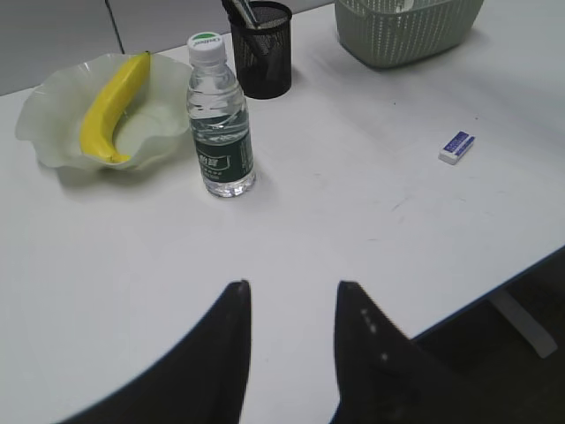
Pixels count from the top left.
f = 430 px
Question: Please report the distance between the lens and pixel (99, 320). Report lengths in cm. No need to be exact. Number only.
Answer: 39

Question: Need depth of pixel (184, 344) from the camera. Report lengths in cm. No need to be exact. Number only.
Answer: 9

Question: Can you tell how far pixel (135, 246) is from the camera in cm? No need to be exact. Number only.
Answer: 44

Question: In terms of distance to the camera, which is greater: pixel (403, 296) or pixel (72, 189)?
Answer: pixel (72, 189)

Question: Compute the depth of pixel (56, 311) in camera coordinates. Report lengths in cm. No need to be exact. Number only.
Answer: 39

